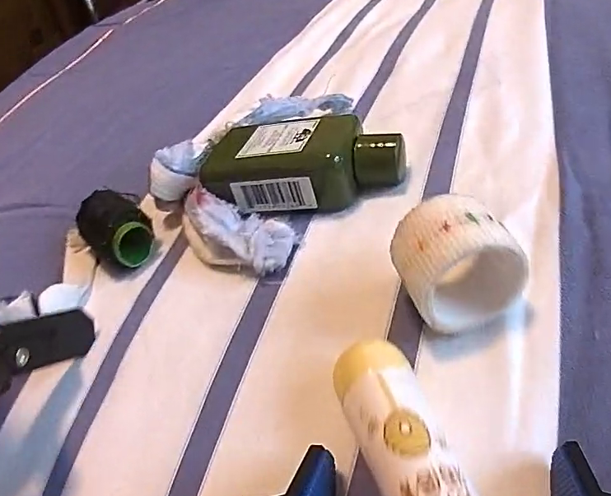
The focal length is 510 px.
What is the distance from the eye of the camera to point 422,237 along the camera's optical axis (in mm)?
132

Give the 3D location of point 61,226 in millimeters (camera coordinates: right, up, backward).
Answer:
(-141, 17, -268)

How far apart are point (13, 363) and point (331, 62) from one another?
0.886 ft

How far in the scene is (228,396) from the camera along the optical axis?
0.15 metres

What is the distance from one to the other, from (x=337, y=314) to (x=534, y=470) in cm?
7.8

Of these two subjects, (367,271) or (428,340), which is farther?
(367,271)

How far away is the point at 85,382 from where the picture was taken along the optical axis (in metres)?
0.17

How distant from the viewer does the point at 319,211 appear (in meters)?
0.20

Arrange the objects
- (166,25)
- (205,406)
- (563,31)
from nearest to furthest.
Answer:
1. (205,406)
2. (563,31)
3. (166,25)

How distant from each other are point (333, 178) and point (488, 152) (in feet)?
0.22

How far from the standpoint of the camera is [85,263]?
0.23 m

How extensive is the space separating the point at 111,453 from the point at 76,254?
0.12 meters

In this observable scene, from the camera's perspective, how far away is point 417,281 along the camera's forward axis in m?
0.13

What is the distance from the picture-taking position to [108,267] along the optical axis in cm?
22.1

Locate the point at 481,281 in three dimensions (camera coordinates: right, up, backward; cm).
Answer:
(4.7, -0.9, -13.0)

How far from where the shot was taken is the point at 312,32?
0.40 m

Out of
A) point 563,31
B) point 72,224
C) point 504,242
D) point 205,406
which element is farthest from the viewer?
point 563,31

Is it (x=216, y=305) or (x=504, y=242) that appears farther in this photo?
(x=216, y=305)

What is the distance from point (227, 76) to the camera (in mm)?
365

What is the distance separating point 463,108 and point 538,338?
14.4 centimetres

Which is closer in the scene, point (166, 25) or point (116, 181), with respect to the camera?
point (116, 181)

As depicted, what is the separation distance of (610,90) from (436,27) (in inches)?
6.08

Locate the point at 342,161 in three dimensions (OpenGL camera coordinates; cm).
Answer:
(1.3, 3.2, -18.8)
